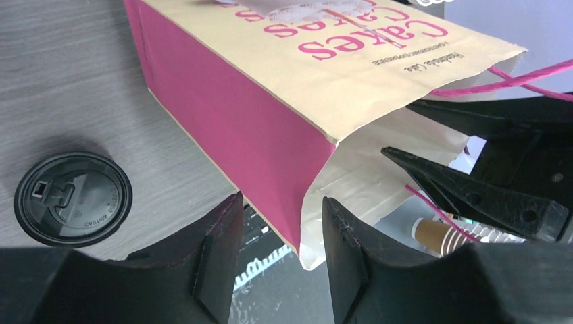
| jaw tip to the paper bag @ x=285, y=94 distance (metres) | 0.05 |
